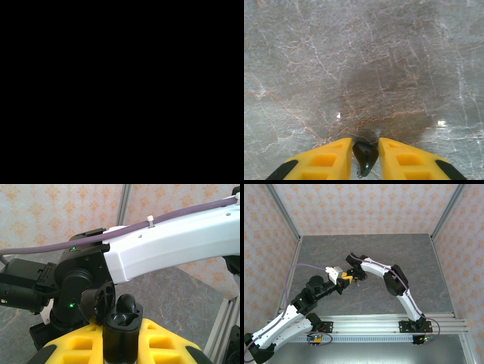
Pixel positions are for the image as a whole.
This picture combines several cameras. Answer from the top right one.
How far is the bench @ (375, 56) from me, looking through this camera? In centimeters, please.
Depth: 7.2 cm.
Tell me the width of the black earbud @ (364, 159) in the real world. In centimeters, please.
Around 1.3 cm across.
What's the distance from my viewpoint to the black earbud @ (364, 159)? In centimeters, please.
Roughly 8.6 cm from the viewpoint.
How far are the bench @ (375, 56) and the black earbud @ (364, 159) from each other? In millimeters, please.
Close to 59 mm.
